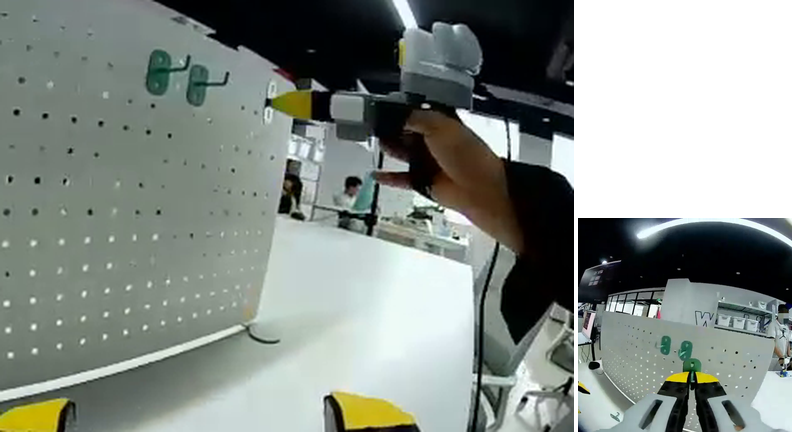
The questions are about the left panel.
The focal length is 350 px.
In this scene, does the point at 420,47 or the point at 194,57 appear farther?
the point at 194,57

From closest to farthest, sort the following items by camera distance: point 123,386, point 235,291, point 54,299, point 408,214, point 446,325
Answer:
1. point 54,299
2. point 123,386
3. point 235,291
4. point 446,325
5. point 408,214

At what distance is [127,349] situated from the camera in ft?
1.08

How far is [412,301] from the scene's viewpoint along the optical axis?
0.85 metres

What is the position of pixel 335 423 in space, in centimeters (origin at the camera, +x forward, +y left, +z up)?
(9.4, -1.8, -6.1)

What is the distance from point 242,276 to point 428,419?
317 millimetres

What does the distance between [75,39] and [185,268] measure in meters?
0.27

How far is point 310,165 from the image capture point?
4.85 metres

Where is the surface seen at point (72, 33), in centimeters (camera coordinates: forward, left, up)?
(21.5, 15.9, 15.0)

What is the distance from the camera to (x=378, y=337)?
583 mm

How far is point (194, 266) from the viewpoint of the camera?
392 mm

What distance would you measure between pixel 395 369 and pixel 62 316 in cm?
44.5

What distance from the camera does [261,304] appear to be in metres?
0.63

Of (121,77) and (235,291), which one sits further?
(235,291)

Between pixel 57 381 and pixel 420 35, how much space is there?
18.02 inches

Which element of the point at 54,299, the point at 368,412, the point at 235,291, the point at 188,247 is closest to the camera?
the point at 368,412

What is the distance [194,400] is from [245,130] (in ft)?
1.02

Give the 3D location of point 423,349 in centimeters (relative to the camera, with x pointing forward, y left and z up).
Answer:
(56.6, -25.4, -22.5)

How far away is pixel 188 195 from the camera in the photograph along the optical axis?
1.187ft

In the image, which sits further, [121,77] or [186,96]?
[186,96]

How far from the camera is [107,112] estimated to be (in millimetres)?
261

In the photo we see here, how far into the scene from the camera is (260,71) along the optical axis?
0.42m

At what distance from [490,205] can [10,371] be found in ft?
1.39
